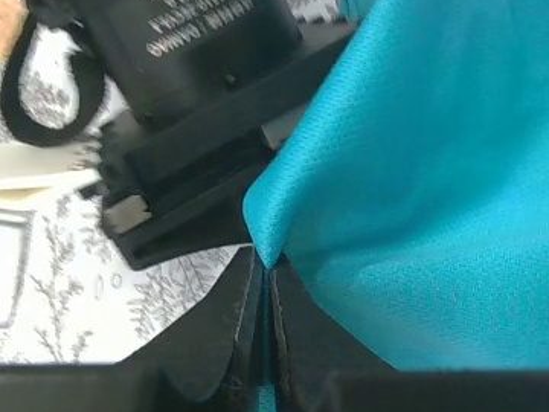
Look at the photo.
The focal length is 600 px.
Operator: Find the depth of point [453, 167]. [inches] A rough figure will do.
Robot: ~7 in
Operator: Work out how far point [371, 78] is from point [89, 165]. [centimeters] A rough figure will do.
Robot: ~8 cm
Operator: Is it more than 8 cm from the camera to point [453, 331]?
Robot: yes
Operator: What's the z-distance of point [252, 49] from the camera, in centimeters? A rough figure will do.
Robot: ~16 cm
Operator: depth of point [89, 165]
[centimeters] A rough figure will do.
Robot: ~17 cm
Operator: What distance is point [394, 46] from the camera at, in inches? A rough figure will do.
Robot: ~6 in
